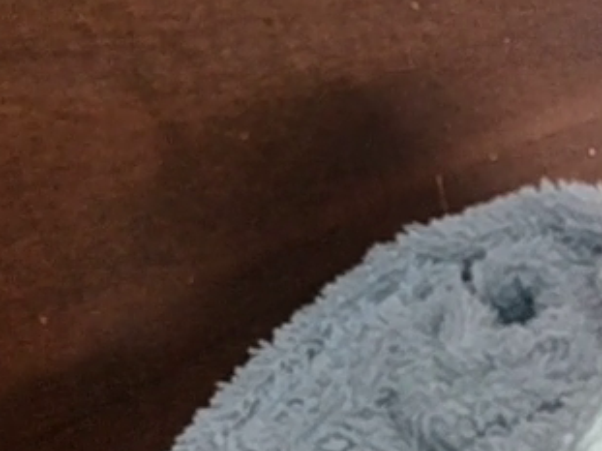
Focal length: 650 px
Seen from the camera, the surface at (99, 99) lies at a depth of 88 millimeters.
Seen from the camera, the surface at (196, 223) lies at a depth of 95 millimeters.
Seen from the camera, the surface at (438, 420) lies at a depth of 76 millimeters.
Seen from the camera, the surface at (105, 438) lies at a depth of 88 millimeters.
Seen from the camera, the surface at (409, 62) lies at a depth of 112 millimeters.
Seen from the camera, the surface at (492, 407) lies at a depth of 74 millimeters.
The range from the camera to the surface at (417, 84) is 113 millimeters.
